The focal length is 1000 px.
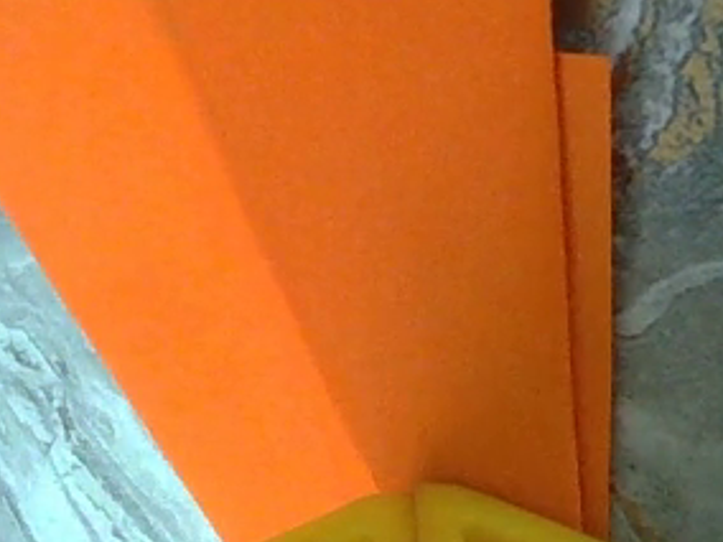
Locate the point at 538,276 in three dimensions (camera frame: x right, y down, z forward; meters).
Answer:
(0.014, 0.000, 0.079)

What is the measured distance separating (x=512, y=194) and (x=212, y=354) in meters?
0.04

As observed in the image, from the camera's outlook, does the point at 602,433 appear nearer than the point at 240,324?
Yes

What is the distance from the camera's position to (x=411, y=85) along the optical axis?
8.0 cm

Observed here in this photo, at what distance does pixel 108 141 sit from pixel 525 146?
0.05m

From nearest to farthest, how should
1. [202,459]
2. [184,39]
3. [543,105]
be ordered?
[543,105]
[184,39]
[202,459]

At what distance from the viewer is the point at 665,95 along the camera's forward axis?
2.77 inches

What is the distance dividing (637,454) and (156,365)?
2.30 inches

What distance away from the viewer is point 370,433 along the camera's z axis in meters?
0.10

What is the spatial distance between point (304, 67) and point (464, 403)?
0.105ft

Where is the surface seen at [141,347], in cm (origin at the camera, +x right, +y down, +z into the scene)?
(-2.5, 0.9, 11.8)

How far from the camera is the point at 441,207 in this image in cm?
8.2

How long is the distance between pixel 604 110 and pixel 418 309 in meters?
0.02

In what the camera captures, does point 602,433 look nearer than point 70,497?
Yes

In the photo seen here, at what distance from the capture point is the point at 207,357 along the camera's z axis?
0.358 feet

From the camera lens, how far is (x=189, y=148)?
3.94 inches

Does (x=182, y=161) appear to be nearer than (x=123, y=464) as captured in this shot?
Yes

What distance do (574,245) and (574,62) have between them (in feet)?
0.05

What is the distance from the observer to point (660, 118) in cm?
7.1

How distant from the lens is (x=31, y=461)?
0.14 m

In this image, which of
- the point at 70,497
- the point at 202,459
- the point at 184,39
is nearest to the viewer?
the point at 184,39

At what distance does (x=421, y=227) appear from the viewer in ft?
0.27

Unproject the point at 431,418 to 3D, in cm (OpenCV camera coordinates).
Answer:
(0.6, 1.3, 8.9)
